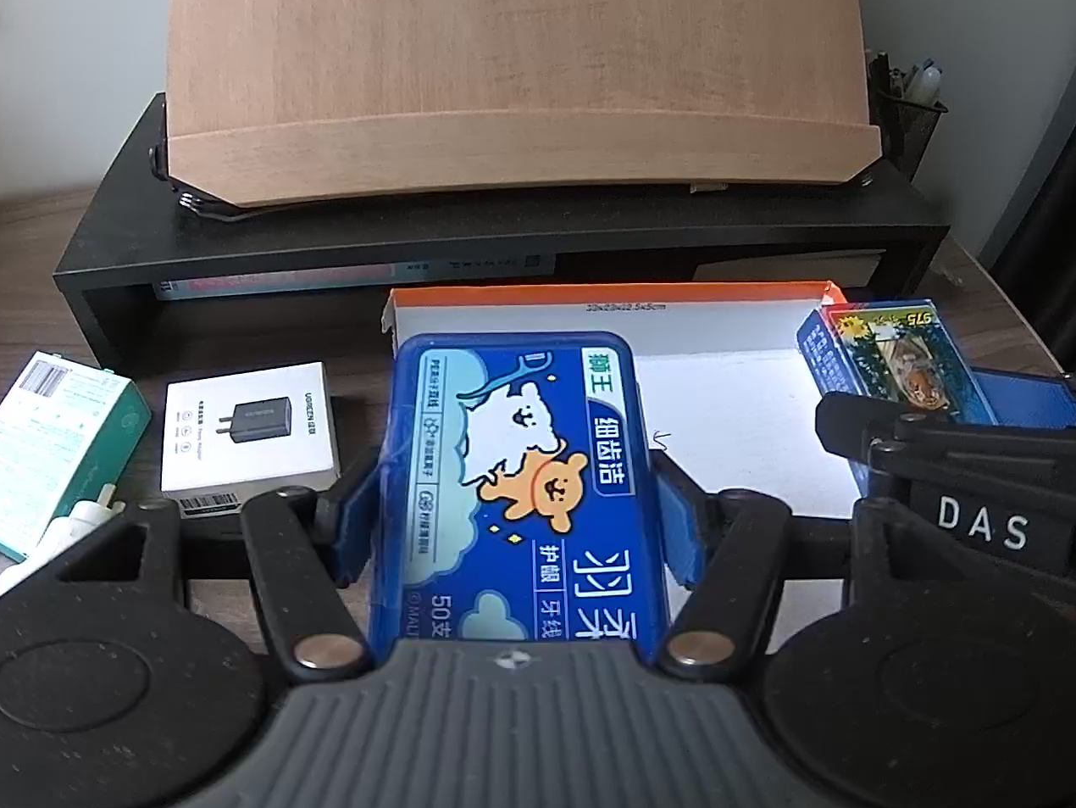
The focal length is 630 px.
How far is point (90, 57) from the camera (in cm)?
35.7
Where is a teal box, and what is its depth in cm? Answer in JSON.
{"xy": [65, 429], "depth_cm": 22.9}
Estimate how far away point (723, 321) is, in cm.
31.4
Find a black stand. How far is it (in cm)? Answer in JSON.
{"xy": [131, 242], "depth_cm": 25.3}
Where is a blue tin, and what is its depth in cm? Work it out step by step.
Pixel: (518, 525)
Edge pixels: (382, 494), (656, 495)
Size in the image = √((656 − 382)² + (495 − 494)²) = 274 px
Actual size ≈ 5.6 cm
Depth = focal length × actual size / size in the image = 630 × 5.6 / 274 = 12.9 cm
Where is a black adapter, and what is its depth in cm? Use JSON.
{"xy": [268, 418], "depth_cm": 25.3}
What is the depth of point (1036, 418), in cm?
14.8
